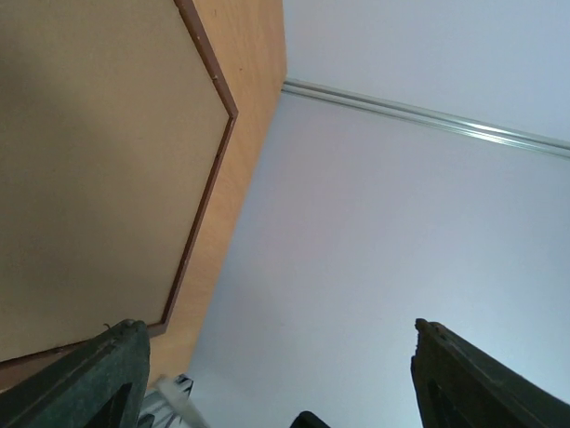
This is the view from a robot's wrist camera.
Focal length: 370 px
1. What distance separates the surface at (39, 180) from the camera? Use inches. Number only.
8.7
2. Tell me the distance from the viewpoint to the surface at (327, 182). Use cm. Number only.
85.0
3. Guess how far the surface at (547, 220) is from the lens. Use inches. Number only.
31.1
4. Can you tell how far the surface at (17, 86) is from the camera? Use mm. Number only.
191
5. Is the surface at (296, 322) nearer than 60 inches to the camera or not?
Yep.
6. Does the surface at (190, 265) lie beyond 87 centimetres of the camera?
Nope.
